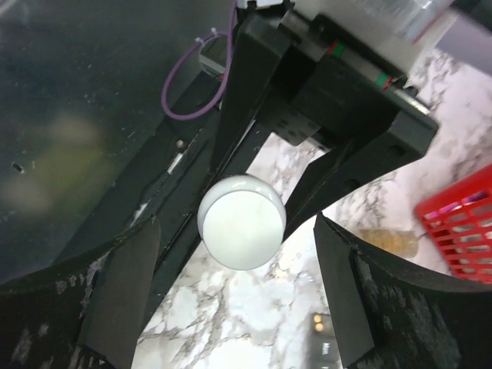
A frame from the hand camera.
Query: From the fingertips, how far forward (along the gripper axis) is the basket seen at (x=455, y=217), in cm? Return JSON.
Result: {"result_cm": 13.6}
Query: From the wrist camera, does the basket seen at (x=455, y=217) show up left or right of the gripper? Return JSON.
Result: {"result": "right"}
